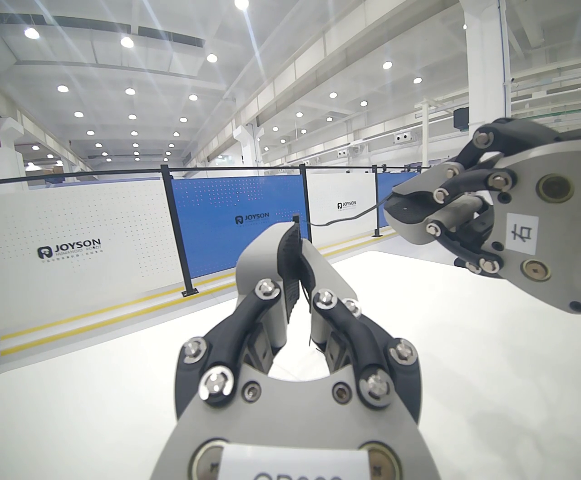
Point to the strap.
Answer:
(345, 217)

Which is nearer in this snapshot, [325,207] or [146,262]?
[146,262]

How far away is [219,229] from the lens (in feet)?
6.718

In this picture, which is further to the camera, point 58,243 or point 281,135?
point 281,135

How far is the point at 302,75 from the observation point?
6549mm

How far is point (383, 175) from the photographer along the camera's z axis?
324.5cm

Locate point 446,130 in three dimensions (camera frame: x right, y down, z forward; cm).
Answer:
(433.7, -320.1, 603.1)

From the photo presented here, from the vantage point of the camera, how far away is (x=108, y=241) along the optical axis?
1.437 m

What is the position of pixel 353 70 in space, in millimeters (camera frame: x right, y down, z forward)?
(1810, -5458, 6699)

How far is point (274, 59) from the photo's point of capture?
19.947ft

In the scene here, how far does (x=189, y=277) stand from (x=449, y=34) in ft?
25.168

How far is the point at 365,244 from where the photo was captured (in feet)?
9.827

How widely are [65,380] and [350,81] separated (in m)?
8.783

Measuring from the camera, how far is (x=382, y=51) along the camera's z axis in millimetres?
5764

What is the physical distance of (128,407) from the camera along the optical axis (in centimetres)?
26.2

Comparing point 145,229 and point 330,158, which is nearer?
point 145,229

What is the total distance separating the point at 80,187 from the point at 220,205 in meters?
0.986

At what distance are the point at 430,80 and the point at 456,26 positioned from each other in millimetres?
1574
